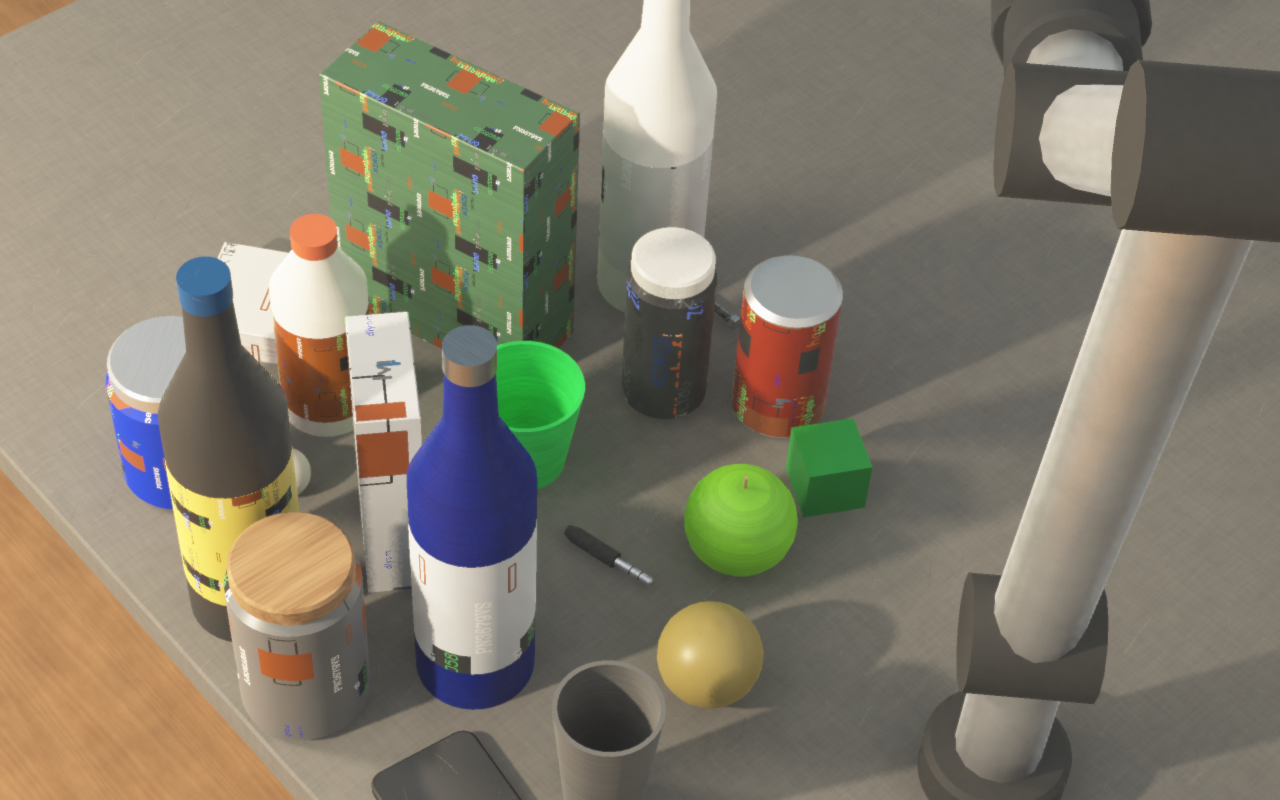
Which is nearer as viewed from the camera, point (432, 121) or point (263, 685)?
point (263, 685)

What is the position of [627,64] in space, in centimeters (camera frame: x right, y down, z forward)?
(-0.8, -22.3, 154.1)

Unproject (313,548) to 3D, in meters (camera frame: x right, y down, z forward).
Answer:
(-0.193, 0.088, 1.366)

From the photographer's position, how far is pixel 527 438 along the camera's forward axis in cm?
151.7

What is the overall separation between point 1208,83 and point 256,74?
1060 millimetres

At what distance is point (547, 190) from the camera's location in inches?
59.81

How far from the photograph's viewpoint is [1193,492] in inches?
63.01

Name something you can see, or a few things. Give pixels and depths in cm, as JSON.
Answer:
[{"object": "can", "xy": [785, 344], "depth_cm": 153.8}, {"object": "plug", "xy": [604, 553], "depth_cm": 153.1}]

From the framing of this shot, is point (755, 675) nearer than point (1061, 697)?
No

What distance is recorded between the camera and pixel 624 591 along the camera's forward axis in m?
1.525

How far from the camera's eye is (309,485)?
157.1 cm

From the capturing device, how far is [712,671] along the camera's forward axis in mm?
1422

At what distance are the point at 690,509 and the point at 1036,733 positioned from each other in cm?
27.8

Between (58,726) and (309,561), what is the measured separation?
102.4cm

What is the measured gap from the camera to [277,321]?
153.0 cm

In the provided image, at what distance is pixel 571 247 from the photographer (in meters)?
1.598

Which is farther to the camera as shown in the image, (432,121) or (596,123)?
(596,123)

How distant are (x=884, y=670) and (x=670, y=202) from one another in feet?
1.166
